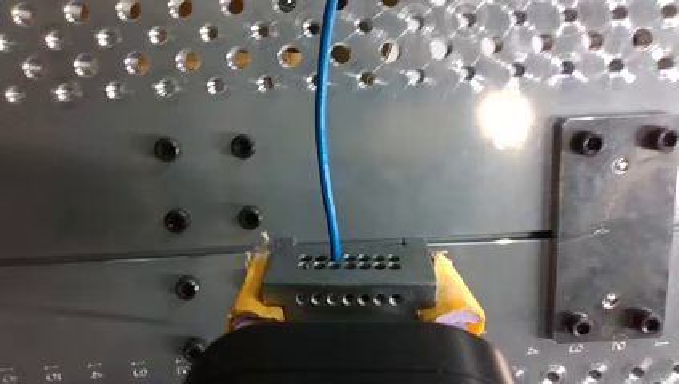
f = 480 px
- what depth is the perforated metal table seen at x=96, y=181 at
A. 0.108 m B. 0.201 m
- B. 0.201 m
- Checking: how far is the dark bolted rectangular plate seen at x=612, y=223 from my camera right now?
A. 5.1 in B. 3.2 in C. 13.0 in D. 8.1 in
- D. 8.1 in
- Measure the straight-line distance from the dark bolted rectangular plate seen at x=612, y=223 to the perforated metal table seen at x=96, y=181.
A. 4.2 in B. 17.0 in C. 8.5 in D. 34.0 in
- C. 8.5 in
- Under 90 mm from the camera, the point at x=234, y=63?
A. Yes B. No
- B. No
